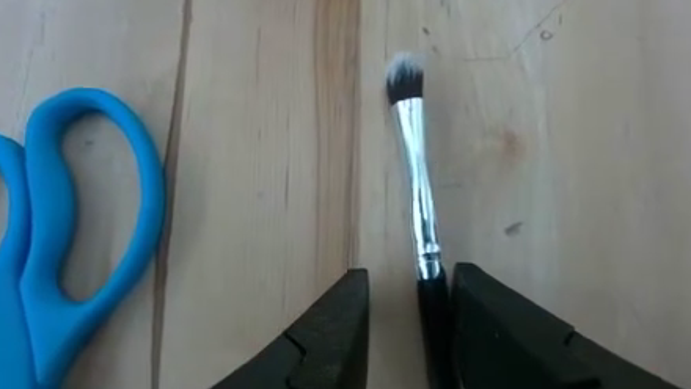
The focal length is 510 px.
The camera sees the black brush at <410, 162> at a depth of 113 mm.
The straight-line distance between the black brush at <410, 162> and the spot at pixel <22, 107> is 96 mm.
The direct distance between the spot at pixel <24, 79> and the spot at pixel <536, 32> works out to 126 mm.
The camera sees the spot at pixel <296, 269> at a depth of 112 mm.
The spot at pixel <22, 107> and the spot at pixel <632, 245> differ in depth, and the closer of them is the spot at pixel <632, 245>.
